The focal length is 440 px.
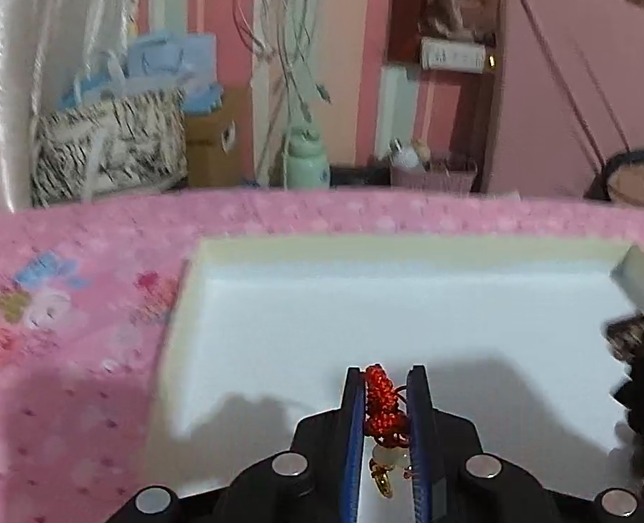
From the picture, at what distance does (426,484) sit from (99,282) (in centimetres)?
27.7

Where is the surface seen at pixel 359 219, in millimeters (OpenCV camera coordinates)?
(30, -34, 352)

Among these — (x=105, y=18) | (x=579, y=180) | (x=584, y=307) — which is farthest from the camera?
(x=579, y=180)

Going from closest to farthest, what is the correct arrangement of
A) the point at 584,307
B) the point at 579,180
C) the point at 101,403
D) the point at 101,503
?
the point at 101,503
the point at 101,403
the point at 584,307
the point at 579,180

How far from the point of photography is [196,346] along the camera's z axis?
0.243 meters

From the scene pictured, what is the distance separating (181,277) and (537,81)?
85.2 cm

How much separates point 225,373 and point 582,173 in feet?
3.244

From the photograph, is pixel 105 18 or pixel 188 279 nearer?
pixel 188 279

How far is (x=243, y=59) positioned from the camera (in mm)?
902

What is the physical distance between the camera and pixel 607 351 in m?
0.240

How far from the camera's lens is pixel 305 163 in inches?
37.87

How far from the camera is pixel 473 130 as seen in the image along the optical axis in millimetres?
1003

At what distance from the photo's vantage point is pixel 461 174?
961mm

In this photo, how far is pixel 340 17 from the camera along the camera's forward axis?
2.792 ft

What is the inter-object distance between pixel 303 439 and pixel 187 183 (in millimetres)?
673

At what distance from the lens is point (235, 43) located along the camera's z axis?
0.880 m

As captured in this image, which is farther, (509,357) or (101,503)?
(509,357)

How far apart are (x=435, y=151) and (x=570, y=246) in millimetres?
799

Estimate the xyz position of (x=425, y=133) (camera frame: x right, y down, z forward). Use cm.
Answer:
(24.3, -31.0, 101.5)

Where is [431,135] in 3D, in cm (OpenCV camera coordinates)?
(25.9, -30.9, 101.8)

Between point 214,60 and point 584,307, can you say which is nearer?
point 584,307

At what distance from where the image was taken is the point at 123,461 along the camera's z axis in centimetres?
18.3

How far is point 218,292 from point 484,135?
858 mm
